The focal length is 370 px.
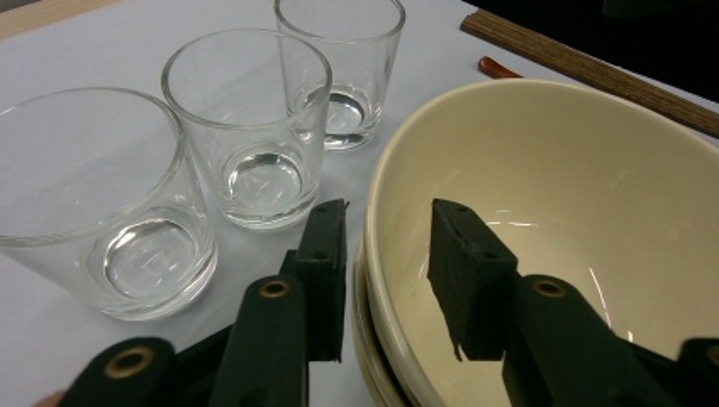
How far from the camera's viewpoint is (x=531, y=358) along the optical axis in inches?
2.34

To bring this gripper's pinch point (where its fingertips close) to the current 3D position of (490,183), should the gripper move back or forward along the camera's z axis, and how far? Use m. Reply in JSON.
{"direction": "forward", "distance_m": 0.043}

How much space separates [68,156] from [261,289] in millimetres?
138

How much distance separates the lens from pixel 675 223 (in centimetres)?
13.5

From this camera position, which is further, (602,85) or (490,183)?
(602,85)

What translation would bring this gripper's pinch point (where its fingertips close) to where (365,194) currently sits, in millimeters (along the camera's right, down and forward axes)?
(-5, -14, 122)

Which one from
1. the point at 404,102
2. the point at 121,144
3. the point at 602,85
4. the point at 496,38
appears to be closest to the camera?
the point at 121,144

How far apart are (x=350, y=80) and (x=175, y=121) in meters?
0.100

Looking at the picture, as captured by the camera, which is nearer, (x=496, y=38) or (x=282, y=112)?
(x=282, y=112)

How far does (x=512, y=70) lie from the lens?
0.338 m

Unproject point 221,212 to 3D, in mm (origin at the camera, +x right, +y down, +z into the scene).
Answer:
(-78, 5, 209)

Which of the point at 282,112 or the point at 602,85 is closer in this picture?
the point at 282,112

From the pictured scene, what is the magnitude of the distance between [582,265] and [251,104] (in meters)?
0.187

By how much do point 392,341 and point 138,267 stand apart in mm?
115

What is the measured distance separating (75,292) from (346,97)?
0.527 ft

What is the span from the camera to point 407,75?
0.318 m

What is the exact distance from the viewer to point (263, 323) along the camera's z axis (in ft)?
0.198

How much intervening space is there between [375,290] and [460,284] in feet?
0.058

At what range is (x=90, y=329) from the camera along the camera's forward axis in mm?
173

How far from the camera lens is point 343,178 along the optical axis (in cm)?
24.2

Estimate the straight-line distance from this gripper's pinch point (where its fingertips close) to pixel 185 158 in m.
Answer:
0.083

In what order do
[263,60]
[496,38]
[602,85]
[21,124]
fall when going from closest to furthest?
[21,124] < [263,60] < [602,85] < [496,38]

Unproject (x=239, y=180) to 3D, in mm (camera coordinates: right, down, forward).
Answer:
(-55, -11, 171)

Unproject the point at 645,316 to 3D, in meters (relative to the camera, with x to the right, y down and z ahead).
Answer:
(0.108, 0.042, 0.137)

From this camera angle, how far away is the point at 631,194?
144 mm

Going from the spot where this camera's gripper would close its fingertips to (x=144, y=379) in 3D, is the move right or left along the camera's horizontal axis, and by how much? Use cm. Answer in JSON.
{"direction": "left", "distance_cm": 3.9}

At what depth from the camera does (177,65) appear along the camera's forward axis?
16.4cm
